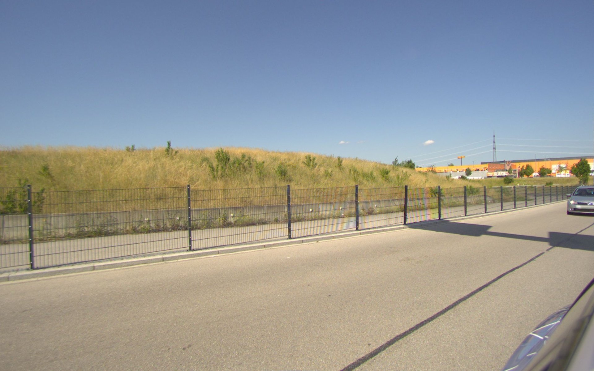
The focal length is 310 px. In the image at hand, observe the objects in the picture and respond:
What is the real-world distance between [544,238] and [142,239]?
11.3 meters

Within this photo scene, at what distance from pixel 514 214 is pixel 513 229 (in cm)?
615

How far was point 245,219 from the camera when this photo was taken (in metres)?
12.0

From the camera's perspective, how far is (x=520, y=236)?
8693mm

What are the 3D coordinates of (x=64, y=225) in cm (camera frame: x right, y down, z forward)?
(-669, 123, 901)

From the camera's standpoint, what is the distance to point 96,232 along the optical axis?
30.3 ft

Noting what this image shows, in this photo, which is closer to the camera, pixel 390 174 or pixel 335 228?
pixel 335 228

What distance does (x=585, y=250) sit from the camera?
694 centimetres

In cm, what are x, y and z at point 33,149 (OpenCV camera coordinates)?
(-1579, -191, 1868)

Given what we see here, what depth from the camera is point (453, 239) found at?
829 cm

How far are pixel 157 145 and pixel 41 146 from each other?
734 centimetres

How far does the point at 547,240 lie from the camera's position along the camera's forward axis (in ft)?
26.7

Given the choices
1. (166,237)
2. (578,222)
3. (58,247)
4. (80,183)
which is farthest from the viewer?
(80,183)

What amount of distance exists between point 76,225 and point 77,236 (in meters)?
0.34

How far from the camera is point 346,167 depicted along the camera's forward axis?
105ft

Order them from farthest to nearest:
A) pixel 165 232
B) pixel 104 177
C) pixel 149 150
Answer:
pixel 149 150, pixel 104 177, pixel 165 232

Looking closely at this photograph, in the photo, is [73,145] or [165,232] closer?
[165,232]

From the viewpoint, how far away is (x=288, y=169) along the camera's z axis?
73.4 ft

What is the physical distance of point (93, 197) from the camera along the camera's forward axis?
530 inches

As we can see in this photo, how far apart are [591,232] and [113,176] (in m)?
19.5

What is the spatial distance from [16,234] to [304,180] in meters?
16.8

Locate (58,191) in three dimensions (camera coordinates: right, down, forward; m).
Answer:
(-9.98, 0.41, 13.06)
